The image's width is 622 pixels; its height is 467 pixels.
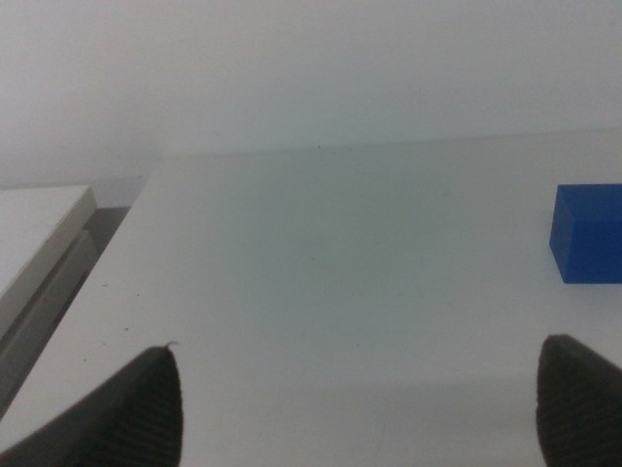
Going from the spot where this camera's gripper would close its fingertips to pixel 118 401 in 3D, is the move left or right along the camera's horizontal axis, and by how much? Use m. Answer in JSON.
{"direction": "left", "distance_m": 0.041}

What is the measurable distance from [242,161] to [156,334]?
0.891ft

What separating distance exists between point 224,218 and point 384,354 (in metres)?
0.23

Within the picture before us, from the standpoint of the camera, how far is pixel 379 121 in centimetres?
62.1

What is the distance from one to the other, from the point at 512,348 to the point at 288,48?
0.37m

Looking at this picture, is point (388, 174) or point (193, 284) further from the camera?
point (388, 174)

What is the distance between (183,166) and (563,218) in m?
0.40

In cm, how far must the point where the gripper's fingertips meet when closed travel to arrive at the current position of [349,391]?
23.3

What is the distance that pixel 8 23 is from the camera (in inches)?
23.35

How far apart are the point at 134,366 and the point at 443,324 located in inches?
11.76

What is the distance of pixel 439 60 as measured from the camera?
58.3 cm

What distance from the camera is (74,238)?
58.2 cm

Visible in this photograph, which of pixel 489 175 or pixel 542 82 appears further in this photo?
pixel 542 82

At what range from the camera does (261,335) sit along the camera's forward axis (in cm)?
39.3

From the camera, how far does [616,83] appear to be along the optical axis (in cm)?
58.3

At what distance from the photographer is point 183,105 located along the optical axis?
0.63 meters

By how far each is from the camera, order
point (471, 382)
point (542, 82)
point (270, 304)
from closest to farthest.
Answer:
1. point (471, 382)
2. point (270, 304)
3. point (542, 82)

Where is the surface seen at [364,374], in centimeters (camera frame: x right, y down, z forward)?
(3.2, 8.5, 35.2)

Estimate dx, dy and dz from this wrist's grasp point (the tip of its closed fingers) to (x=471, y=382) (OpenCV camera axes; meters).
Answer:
(0.082, 0.057, 0.219)

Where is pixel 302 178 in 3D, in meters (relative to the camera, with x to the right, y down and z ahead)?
(-0.008, -0.055, 0.582)

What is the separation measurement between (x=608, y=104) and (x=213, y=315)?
18.06 inches

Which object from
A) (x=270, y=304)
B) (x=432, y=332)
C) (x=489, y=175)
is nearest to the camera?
(x=432, y=332)

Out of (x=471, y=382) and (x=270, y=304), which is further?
(x=270, y=304)

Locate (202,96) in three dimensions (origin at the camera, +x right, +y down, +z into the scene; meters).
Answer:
(-0.112, -0.142, 0.619)

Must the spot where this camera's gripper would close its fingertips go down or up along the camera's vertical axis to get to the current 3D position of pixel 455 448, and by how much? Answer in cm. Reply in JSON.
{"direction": "down", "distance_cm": 8.2}

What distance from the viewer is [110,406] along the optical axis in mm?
93

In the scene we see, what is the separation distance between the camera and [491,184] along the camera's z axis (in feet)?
1.74
